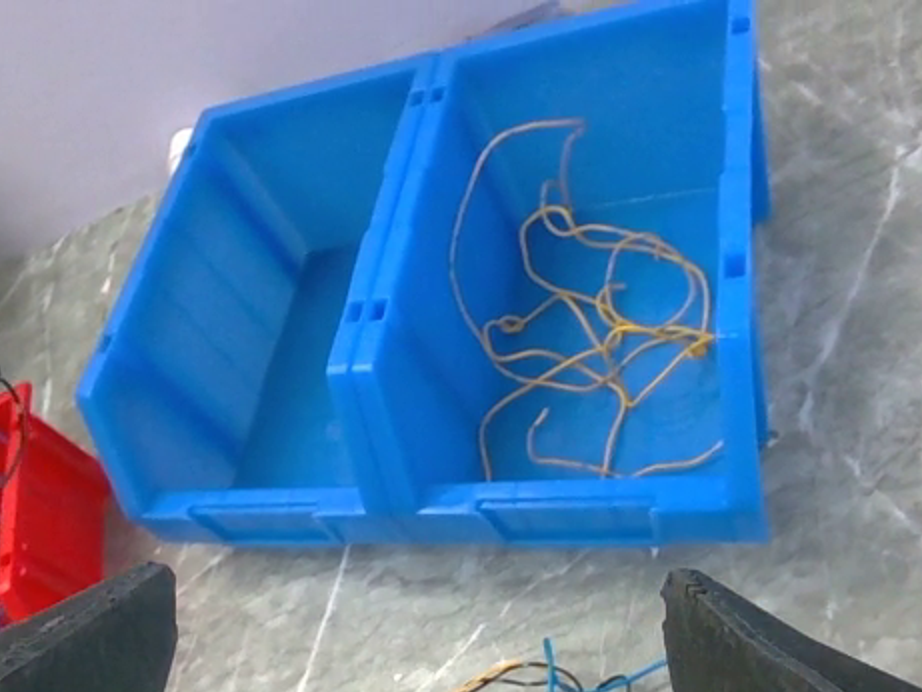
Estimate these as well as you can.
The side-to-side move that centers the gripper on the blue bin near (x=641, y=69) is 0.097 metres right.
The approach-axis offset between the TCP and the blue bin near (x=641, y=69) is 0.335 metres.
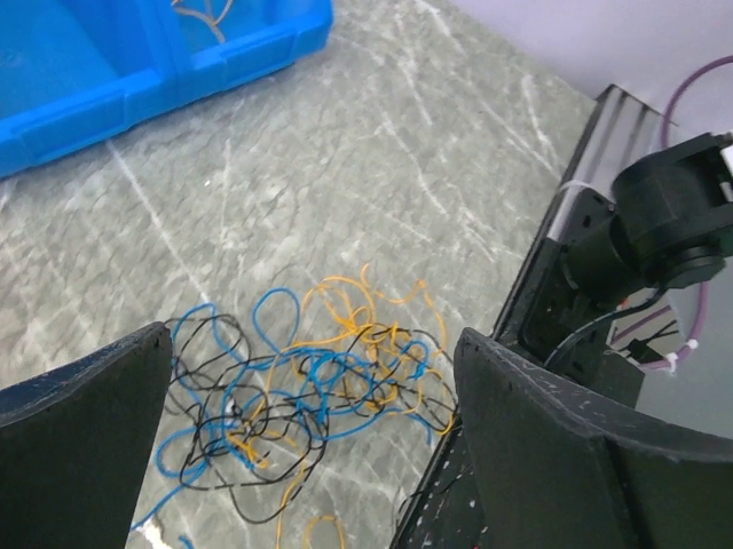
The side-to-side move that centers the gripper on the blue bin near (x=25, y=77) is 0.233 metres left.
The approach-axis offset between the TCP and the blue bin is 0.274 metres.
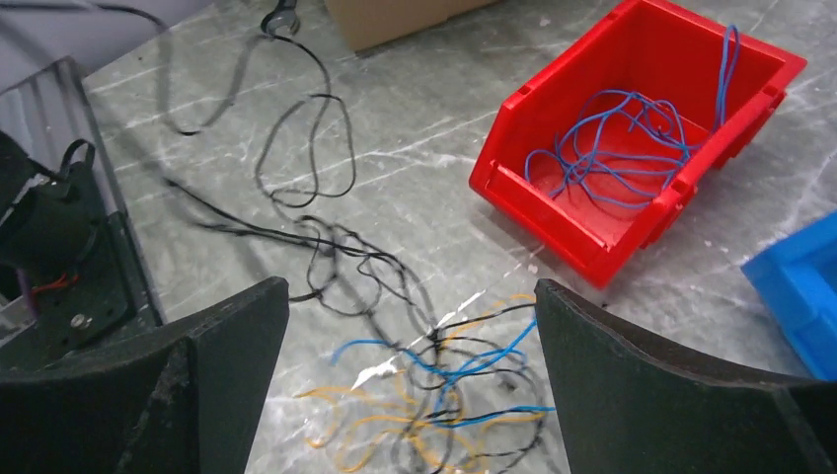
The side-to-side move that centers the gripper on the blue bin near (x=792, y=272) is 0.202 metres right.
The approach-axis offset between the TCP and the blue bin is 0.050 metres.
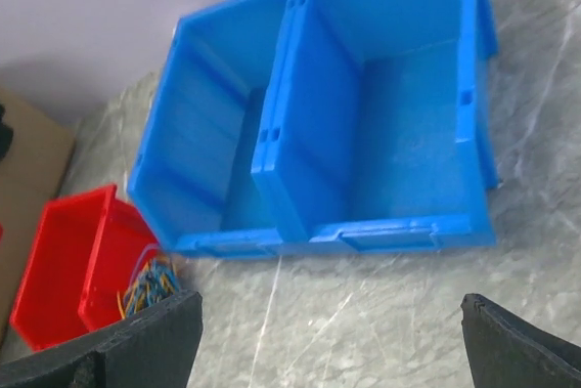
The side-to-side move that centers the gripper on the blue bin near (x=372, y=171) is 0.029 metres right.
The approach-axis offset between the TCP and the blue bin near (x=372, y=171) is 0.238 metres.
